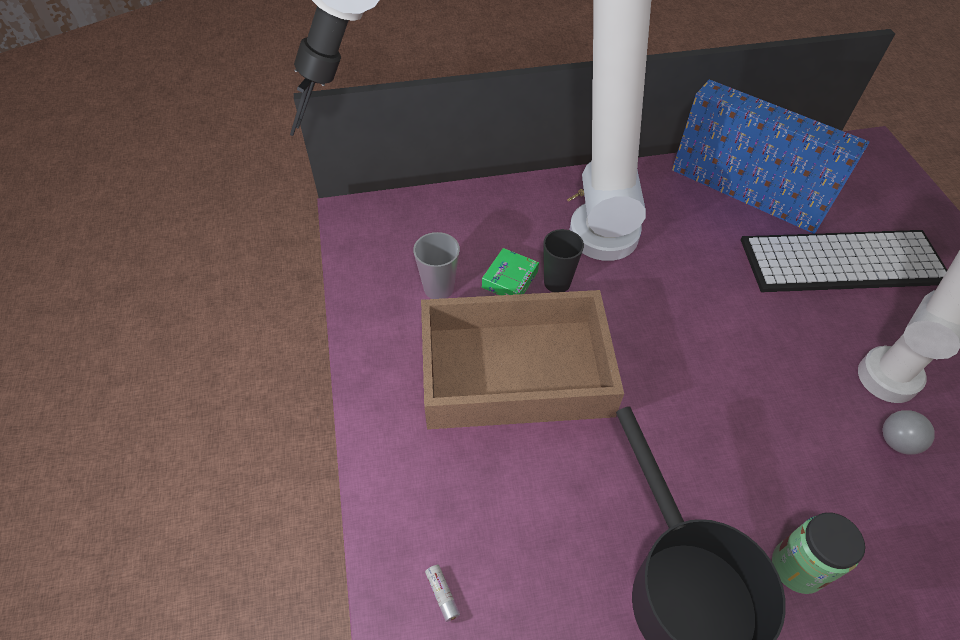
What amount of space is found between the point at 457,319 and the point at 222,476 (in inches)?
37.72

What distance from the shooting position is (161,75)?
9.018 feet

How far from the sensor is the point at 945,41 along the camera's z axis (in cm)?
295.8

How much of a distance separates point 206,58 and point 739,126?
2.403 metres

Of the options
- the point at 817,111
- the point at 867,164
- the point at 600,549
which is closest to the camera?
the point at 600,549

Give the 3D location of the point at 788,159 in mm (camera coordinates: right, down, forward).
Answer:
(570, -297, 1228)

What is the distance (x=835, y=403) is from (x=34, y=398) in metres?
1.980

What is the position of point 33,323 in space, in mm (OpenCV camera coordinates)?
(-1347, 11, 2004)

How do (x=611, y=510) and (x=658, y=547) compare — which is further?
(x=611, y=510)

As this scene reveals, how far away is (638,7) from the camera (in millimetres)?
884

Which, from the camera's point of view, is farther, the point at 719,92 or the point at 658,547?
the point at 719,92

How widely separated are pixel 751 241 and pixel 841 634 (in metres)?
0.686

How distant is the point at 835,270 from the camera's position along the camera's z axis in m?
1.223

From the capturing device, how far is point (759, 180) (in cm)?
129.3

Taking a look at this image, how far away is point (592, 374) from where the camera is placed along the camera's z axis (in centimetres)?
110.2

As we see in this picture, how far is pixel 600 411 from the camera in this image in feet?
3.407

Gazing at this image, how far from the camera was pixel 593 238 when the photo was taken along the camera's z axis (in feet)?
4.065
